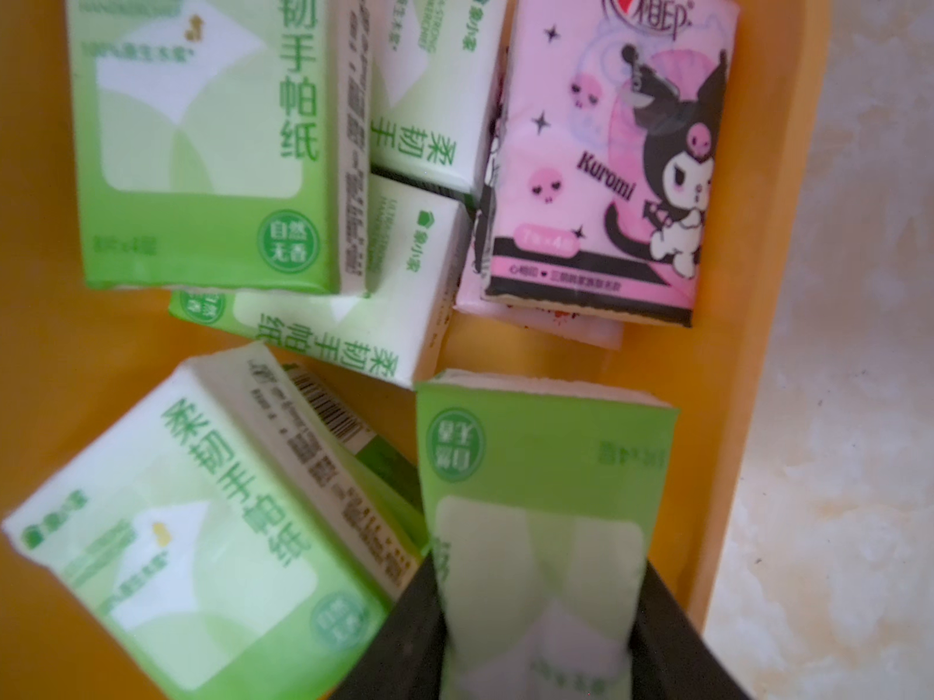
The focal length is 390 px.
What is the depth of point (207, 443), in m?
0.084
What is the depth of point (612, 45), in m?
0.090
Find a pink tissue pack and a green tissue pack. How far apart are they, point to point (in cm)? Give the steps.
Pink tissue pack: pixel (616, 81), depth ≈ 9.0 cm
Green tissue pack: pixel (242, 587), depth ≈ 8.5 cm
Offset in the image plane ≈ 13.4 cm
Depth offset = 9.0 - 8.5 = 0.5 cm
Straight-line distance = sqrt(offset in the image plane^2 + depth offset^2) = sqrt(13.4^2 + 0.5^2) = 13.4 cm
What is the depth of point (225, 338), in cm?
12.9
